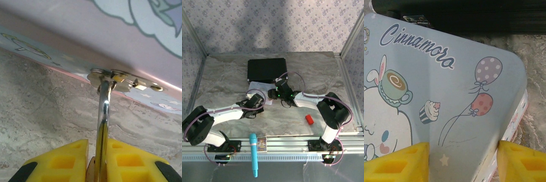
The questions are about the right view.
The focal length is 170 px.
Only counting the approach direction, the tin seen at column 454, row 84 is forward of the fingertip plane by 2.1 cm.
